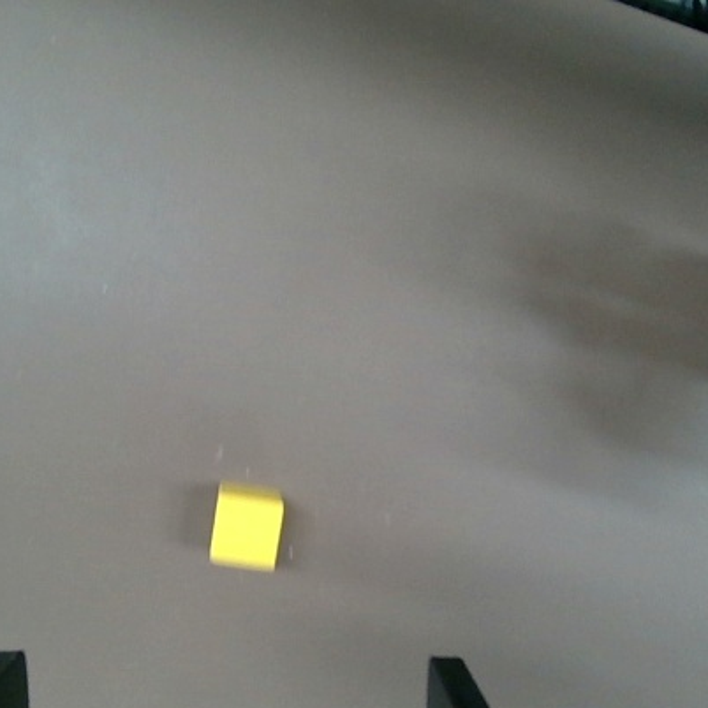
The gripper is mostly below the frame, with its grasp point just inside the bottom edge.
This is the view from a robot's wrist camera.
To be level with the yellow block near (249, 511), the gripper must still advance 35.1 cm.
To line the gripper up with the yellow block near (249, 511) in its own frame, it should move 0.9 cm to the left and 4.6 cm down.
